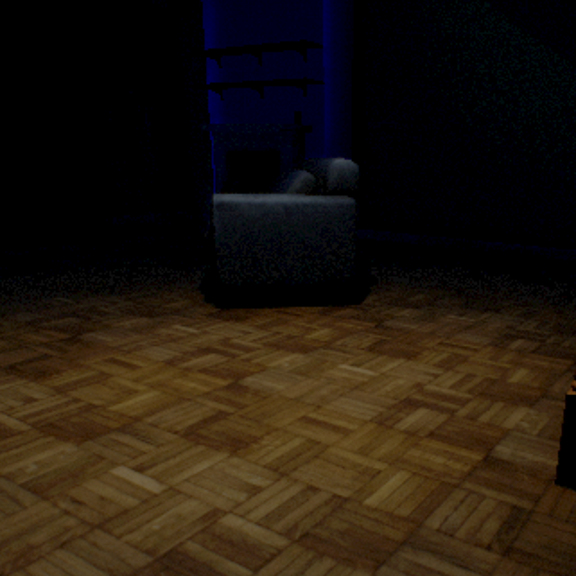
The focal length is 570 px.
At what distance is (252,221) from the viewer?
393cm

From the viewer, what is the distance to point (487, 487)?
5.60ft

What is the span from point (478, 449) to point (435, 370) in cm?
84

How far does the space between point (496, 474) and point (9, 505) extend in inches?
58.7

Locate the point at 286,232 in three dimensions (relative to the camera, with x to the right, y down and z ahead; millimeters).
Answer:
(20, -352, 3956)

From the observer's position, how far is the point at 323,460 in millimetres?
1949

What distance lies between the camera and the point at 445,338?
3.31 meters

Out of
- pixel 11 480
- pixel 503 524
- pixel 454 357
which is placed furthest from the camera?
pixel 454 357

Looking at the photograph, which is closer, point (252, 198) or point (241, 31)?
point (252, 198)

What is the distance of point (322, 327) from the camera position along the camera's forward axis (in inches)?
142

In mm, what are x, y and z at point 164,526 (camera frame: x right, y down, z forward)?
(-335, 675, 1638)

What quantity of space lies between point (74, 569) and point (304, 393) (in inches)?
48.9

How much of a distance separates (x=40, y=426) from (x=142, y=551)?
990mm

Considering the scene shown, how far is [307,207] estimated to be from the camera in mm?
3941

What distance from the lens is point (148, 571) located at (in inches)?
57.3

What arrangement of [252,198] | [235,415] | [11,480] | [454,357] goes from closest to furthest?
[11,480] < [235,415] < [454,357] < [252,198]

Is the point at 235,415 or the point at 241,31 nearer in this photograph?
the point at 235,415

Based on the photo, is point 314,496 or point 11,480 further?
point 11,480

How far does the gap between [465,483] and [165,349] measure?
1958 mm

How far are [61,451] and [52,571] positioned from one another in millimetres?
683

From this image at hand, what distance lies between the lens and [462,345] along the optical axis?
3162 mm

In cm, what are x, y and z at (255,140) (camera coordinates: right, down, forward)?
(-33, -185, 783)

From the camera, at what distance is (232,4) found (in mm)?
8025
